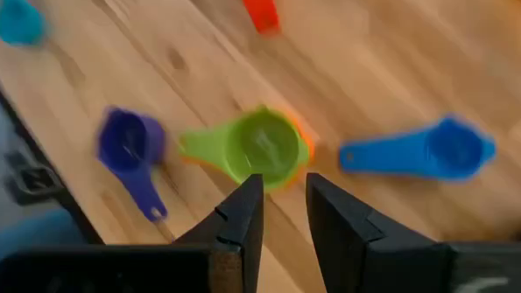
Poking the blue cup @ (x=443, y=152) so it drifts away from the green measuring cup @ (x=254, y=145): right or left side, as the camera sees it? Answer in JSON. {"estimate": "left"}
From the camera's view, which way should the gripper move to reach the blue cup @ (x=443, y=152): right or left? Answer in JSON. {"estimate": "right"}
